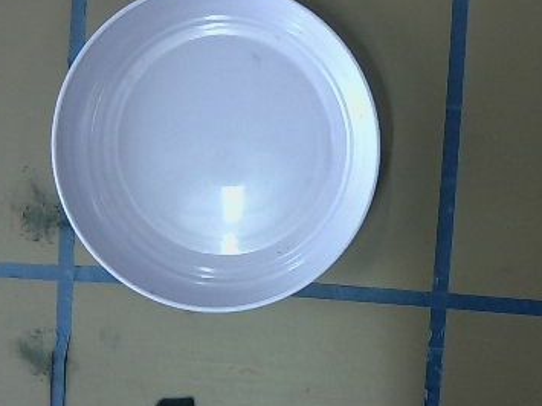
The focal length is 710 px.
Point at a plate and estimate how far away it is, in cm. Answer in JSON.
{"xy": [217, 121], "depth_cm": 44.7}
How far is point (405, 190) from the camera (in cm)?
44.5
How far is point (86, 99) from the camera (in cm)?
43.7
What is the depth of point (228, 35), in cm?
44.4
